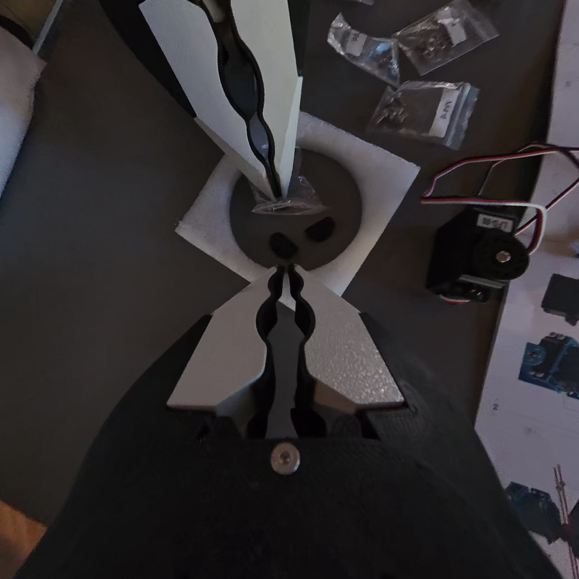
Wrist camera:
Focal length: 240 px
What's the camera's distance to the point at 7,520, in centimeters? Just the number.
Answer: 16.4
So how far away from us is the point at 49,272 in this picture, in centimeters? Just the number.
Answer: 18.5
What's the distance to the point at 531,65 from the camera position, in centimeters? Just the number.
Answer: 16.5
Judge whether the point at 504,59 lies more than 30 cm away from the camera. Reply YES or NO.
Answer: NO
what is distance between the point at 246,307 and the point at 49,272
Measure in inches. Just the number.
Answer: 7.4
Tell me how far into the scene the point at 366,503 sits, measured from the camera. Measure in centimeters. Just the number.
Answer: 4.4
